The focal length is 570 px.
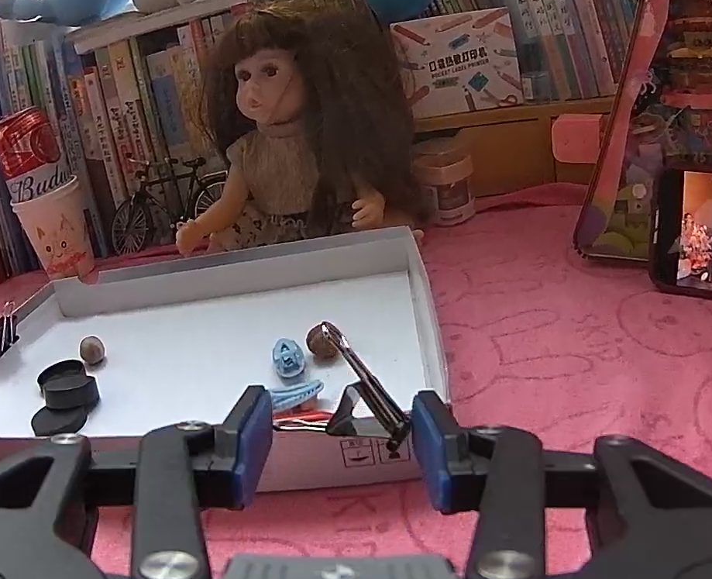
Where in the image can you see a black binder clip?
(358, 416)

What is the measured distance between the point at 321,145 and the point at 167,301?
0.177m

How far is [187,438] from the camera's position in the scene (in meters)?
0.096

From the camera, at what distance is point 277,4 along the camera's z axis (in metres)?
0.436

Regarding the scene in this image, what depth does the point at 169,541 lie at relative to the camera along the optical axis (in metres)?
0.062

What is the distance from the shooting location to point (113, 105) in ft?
1.884

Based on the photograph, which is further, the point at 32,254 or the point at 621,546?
the point at 32,254

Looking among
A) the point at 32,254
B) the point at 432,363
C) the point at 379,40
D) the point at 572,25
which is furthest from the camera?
the point at 32,254

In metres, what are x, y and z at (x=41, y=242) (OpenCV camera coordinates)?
(-0.323, -0.046, 0.531)

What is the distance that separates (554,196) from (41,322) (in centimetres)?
46.9

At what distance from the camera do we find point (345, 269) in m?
0.429

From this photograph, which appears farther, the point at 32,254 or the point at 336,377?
the point at 32,254

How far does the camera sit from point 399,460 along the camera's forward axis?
0.733 ft

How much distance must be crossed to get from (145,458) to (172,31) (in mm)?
578

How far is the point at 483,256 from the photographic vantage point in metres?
0.438

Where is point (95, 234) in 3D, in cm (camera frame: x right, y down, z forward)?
(-29.7, -6.1, 61.2)

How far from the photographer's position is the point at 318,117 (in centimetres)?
45.4

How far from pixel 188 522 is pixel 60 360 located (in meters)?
0.334
